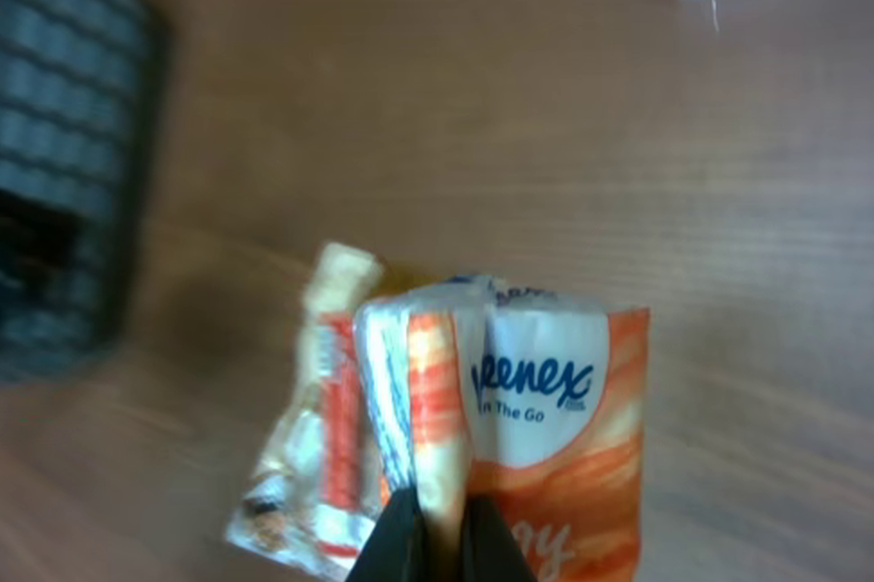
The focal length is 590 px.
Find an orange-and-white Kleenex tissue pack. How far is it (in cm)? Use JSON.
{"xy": [506, 365], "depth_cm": 9.1}
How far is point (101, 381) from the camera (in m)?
0.544
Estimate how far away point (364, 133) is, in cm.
42.6
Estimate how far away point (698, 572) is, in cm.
30.8
